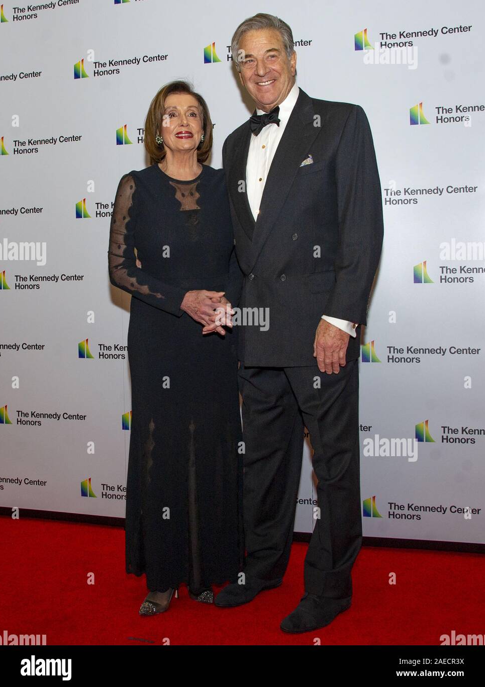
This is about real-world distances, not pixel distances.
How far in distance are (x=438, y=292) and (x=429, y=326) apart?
17 cm

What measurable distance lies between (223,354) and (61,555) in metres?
1.41

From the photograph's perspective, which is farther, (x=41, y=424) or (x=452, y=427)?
(x=41, y=424)

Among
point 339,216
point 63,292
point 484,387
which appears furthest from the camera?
point 63,292

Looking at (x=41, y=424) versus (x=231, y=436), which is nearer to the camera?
(x=231, y=436)

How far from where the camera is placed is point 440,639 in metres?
2.12

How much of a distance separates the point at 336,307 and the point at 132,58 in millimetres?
2009

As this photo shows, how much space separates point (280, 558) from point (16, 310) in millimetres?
2106

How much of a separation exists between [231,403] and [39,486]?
175 centimetres

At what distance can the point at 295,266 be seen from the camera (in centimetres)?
218

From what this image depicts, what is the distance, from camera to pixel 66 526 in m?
3.44

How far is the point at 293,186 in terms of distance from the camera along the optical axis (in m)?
2.15

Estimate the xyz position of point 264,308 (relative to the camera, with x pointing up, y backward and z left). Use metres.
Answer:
(0.13, -2.23, -0.08)

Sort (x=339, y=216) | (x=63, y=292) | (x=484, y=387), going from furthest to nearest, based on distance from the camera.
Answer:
(x=63, y=292), (x=484, y=387), (x=339, y=216)

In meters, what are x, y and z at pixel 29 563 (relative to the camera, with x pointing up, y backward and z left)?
(-1.03, -2.90, 1.00)

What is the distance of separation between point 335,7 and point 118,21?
115 centimetres

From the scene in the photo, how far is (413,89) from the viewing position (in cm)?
289

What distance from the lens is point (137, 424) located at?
238 centimetres

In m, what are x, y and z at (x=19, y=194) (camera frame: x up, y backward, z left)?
(0.85, -3.51, 1.27)

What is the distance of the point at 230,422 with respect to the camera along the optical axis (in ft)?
7.89

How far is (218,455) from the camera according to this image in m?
2.38

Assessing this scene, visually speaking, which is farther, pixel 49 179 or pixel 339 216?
pixel 49 179

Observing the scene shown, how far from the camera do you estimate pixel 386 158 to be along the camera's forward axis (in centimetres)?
298
